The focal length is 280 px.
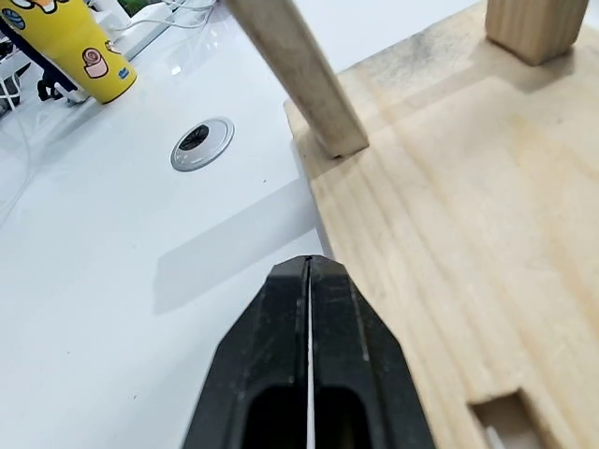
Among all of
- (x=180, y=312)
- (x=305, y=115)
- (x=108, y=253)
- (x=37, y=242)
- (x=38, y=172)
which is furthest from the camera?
(x=38, y=172)

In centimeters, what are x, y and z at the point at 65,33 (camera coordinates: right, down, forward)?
(-27.3, -24.1, 31.5)

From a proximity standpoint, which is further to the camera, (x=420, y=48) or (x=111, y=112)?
(x=111, y=112)

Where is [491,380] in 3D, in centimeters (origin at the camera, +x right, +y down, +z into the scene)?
(4.9, 3.5, 7.4)

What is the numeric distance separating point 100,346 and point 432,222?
0.179m

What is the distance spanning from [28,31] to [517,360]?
50.5cm

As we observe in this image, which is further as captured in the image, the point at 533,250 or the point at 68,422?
the point at 68,422

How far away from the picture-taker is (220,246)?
16.1 centimetres

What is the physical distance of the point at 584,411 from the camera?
0.067 metres

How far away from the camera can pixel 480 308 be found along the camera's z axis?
8.3 cm

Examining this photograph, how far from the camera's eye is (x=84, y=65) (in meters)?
0.345

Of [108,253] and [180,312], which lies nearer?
[180,312]

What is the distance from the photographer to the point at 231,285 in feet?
0.471

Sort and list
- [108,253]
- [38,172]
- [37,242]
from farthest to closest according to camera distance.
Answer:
[38,172], [37,242], [108,253]

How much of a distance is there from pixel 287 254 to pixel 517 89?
123 millimetres

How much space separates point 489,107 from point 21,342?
29.8 cm

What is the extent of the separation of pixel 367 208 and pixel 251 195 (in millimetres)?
81

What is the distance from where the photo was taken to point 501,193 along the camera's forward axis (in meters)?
0.100

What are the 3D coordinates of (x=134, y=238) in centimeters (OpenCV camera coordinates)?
(-11.8, -0.5, 19.6)

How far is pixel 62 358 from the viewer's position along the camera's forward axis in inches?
6.34

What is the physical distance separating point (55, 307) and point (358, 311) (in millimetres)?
216

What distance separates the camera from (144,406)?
0.126 metres

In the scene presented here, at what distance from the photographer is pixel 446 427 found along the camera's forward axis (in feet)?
0.241
